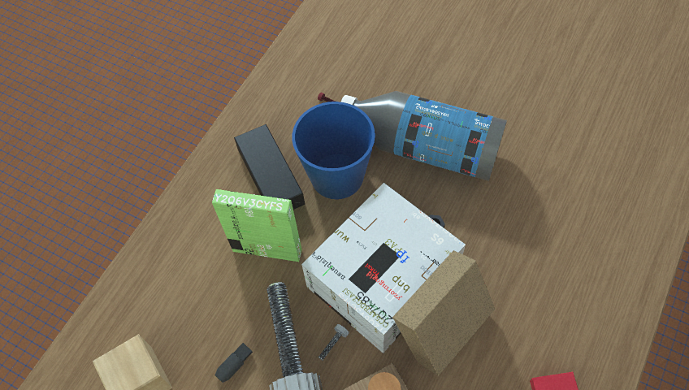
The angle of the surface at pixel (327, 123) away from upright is 9 degrees.
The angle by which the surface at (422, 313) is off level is 26 degrees.
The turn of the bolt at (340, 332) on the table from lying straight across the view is 54 degrees.
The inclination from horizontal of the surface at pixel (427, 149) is 67 degrees.
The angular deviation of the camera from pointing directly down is 29 degrees.
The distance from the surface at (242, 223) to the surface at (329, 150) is 6.2 inches.
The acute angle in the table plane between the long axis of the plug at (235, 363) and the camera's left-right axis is 49 degrees.
